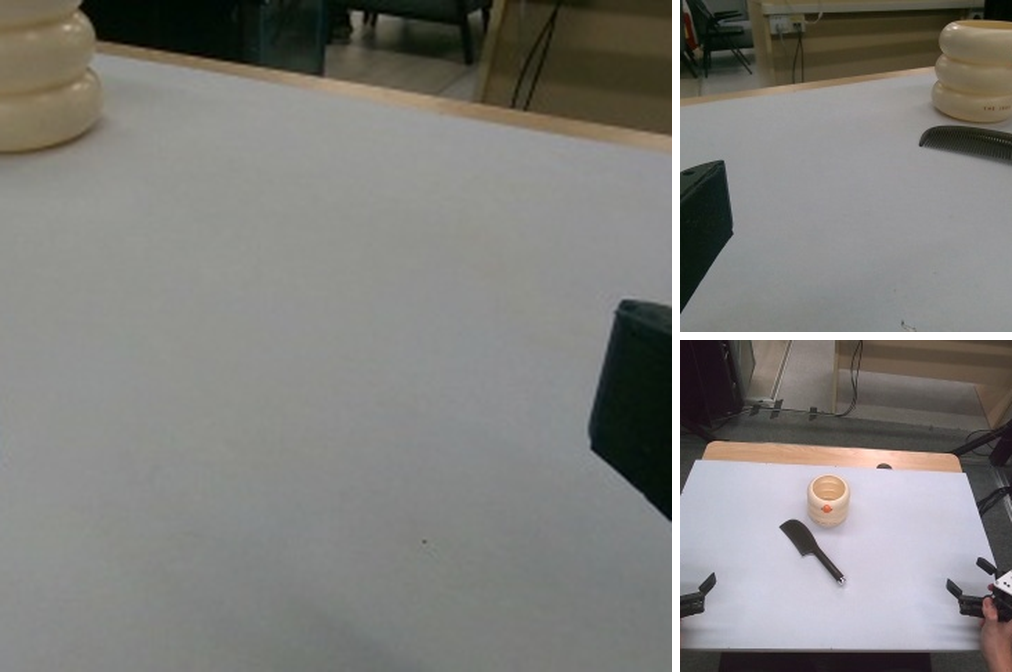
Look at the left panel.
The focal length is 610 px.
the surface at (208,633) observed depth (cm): 13.2
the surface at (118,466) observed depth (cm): 16.5
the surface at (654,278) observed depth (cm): 26.4
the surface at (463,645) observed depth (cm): 13.7
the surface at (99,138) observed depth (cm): 35.3
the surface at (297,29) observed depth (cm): 188.1
